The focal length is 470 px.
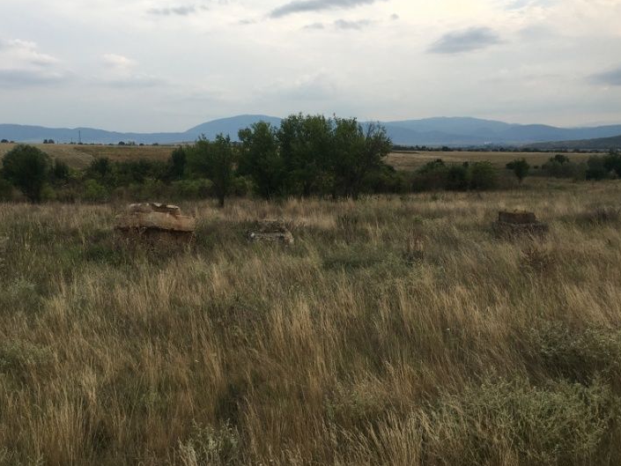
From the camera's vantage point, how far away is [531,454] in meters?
2.35

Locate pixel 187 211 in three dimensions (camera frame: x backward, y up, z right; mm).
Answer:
(-17516, 767, -4574)

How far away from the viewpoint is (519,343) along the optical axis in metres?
4.02

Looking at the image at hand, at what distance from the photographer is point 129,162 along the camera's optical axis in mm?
60138

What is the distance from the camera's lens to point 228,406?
10.4ft

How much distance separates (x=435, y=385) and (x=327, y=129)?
79.8ft

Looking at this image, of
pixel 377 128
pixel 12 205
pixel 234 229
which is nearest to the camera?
pixel 234 229

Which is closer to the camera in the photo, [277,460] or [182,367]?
[277,460]

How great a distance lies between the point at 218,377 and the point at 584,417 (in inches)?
93.2

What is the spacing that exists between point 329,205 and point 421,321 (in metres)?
15.1

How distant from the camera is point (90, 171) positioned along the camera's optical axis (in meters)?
55.9

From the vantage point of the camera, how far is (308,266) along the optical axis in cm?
739

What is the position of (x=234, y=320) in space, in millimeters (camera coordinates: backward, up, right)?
(-4876, -912, -791)

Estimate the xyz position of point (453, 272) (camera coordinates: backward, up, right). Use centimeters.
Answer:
(-686, -58, 205)

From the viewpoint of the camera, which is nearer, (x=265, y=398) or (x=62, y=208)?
(x=265, y=398)

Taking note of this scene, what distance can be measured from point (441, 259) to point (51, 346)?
5859mm

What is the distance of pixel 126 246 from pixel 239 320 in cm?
534

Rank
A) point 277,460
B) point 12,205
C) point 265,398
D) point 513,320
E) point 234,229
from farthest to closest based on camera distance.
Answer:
point 12,205
point 234,229
point 513,320
point 265,398
point 277,460

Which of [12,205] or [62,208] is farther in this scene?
[12,205]

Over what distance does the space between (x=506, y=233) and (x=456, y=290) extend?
6019mm

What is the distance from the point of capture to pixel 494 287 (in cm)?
571

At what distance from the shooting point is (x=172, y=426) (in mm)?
2763

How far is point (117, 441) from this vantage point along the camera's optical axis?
2.64 m
